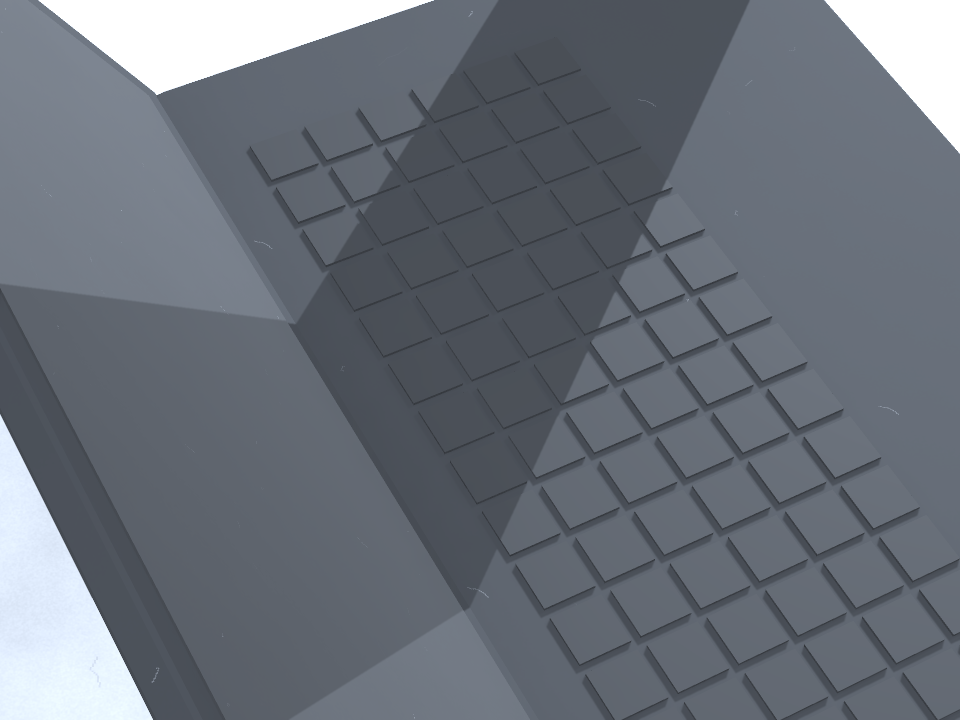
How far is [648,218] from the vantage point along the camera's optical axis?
669mm

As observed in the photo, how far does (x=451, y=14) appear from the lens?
71.9 centimetres

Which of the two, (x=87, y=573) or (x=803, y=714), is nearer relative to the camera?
(x=87, y=573)

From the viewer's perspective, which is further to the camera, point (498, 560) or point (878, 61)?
point (878, 61)

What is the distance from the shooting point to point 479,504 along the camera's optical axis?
603 millimetres

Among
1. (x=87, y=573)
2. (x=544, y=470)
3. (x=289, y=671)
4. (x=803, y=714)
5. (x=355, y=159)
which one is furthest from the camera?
(x=355, y=159)

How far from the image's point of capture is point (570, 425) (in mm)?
621

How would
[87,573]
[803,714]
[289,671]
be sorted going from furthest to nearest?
[803,714]
[289,671]
[87,573]

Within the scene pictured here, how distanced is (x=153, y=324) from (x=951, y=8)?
36.2 centimetres

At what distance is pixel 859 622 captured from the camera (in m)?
0.587

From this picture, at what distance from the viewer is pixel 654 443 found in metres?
0.619

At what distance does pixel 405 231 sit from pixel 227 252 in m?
0.063

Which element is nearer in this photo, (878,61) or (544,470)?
(544,470)

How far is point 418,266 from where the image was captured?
2.140 ft

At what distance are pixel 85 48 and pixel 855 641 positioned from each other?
28.3cm

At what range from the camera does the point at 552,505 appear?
0.604 m

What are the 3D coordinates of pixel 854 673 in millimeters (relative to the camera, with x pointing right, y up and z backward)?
(100, -83, -576)

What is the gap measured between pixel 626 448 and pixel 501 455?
0.118 ft

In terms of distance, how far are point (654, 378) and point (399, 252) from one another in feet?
0.287

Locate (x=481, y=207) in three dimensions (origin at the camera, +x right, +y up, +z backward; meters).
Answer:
(0.000, 0.047, -0.668)

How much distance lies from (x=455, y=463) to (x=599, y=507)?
42mm

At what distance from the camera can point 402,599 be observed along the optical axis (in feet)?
1.731

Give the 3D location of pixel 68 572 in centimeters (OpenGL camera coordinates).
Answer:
(-11.3, -5.8, -59.7)
